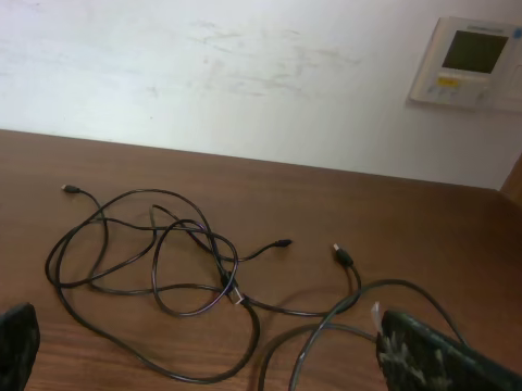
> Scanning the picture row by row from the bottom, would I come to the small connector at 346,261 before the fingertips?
No.
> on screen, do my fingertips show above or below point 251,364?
The fingertips appear above point 251,364 in the picture.
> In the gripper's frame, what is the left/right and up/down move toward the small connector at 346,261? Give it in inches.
The gripper should go 6.0 inches to the right and 6.4 inches down.
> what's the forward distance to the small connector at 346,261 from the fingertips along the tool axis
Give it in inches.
Roughly 10.3 inches.
